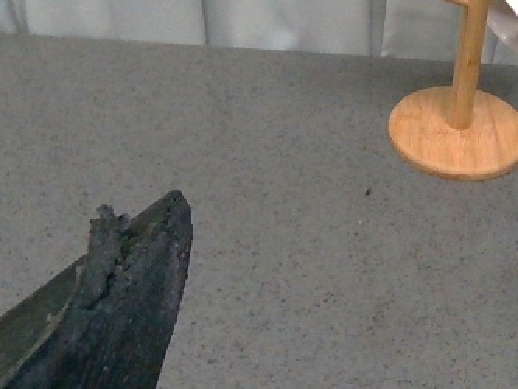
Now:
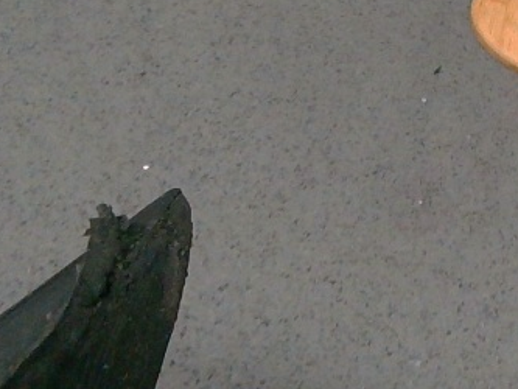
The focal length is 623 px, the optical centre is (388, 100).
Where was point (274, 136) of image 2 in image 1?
[223, 287]
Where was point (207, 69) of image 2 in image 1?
hidden
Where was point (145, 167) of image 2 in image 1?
hidden
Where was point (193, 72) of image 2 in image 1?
hidden
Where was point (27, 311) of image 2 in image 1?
on the gripper
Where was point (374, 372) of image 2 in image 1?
out of view
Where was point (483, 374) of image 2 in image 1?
out of view
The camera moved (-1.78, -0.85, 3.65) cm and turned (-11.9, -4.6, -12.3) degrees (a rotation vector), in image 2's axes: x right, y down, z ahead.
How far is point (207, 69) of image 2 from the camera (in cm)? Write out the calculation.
In image 1: hidden, so can't triangulate
Estimated depth ~ 44.0 cm
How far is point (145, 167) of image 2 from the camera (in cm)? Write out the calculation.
In image 1: hidden, so can't triangulate
Estimated depth ~ 37.7 cm
